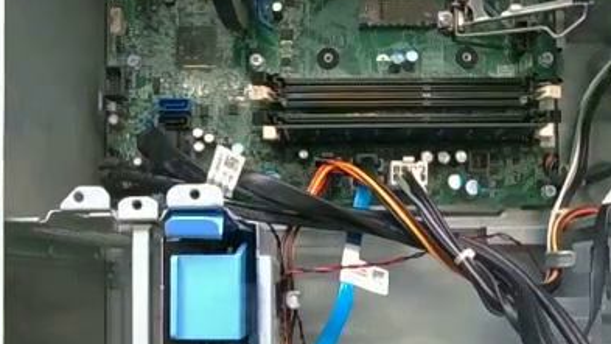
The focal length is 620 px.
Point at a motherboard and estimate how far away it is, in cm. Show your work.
Location: (282, 33)
Endpoints: (108, 49), (555, 49)
Apparent span = 555 − 108 = 447 px
Physical span ≈ 24.3 cm
Depth = focal length × physical span ÷ apparent span = 620 × 24.3 ÷ 447 = 33.7 cm
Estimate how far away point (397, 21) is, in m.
0.33
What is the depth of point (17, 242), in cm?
23.8
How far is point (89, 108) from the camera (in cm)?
30.6
